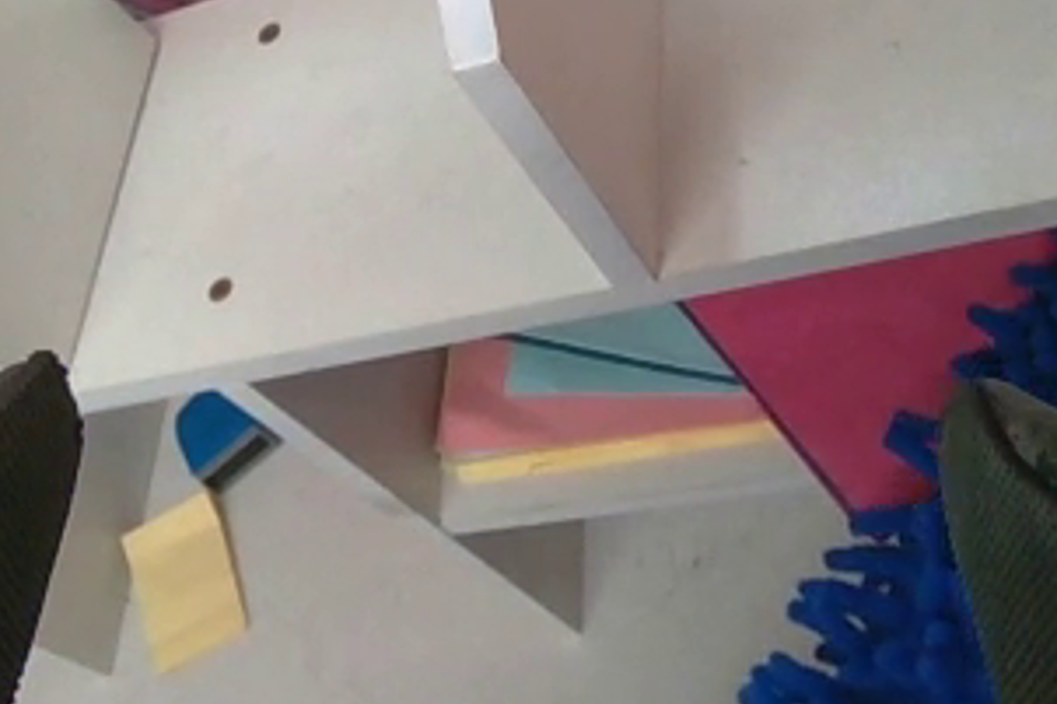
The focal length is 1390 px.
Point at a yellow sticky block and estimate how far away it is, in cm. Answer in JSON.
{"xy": [180, 555], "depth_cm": 67.2}
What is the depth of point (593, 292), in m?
0.34
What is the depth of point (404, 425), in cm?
46.3
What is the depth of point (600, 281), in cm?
33.7
